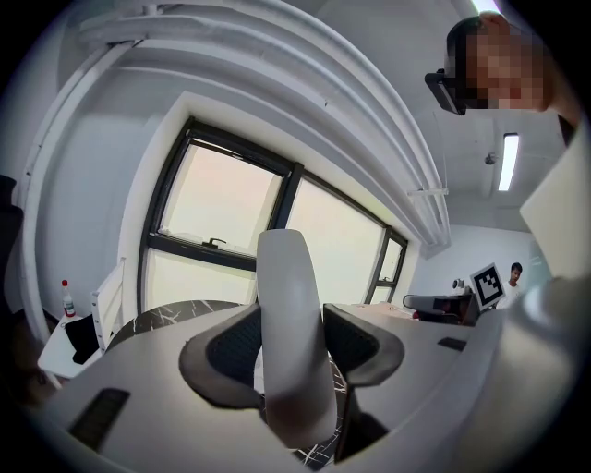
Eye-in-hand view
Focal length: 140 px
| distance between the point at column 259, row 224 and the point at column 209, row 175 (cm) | 52.9 |
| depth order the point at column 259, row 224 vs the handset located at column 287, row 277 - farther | point at column 259, row 224 |
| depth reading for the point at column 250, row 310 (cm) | 8.7 |
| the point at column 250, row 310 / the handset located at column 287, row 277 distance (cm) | 3.6 |
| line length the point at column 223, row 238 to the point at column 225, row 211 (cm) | 20.9 |
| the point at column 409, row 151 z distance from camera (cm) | 75.9 |
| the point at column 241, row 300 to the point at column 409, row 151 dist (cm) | 177.8 |
